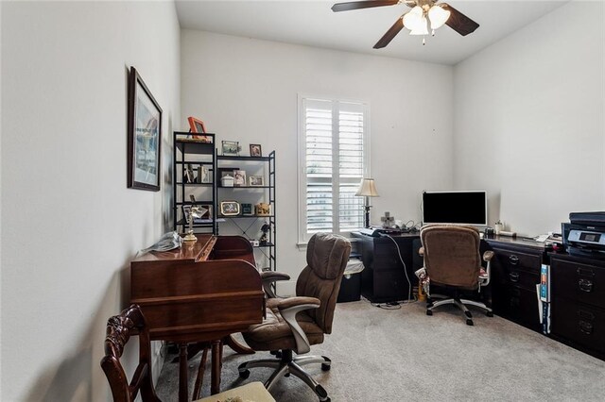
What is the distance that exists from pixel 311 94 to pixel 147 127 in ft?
8.25

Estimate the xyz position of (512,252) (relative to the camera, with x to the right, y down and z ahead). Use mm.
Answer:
(2153, 527, 2998)

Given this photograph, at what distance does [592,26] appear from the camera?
9.02 feet

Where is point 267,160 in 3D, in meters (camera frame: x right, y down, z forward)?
(-0.43, -0.49, 3.57)

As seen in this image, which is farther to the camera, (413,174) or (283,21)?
(413,174)

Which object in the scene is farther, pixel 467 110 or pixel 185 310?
pixel 467 110

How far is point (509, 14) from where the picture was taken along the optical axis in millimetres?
3176

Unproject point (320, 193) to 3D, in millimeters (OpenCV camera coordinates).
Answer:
(246, -94, 3902)

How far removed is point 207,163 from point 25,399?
110 inches

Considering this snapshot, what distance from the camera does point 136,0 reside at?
156cm

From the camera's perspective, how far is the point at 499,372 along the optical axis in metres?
2.11

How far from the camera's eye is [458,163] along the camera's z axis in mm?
4371

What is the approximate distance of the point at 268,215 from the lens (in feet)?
10.9

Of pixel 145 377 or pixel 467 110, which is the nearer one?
pixel 145 377

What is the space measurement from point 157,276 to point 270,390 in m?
1.10

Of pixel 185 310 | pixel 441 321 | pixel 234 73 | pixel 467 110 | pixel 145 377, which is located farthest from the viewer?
pixel 467 110

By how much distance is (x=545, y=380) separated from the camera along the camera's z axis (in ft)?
6.59

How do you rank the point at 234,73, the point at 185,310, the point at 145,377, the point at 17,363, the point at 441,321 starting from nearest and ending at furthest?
the point at 17,363
the point at 145,377
the point at 185,310
the point at 441,321
the point at 234,73

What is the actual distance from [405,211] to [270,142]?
216cm

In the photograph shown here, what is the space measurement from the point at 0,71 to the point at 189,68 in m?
3.16

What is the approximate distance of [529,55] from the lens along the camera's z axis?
11.0 feet

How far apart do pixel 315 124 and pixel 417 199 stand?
6.12 ft

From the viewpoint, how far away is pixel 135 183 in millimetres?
1501
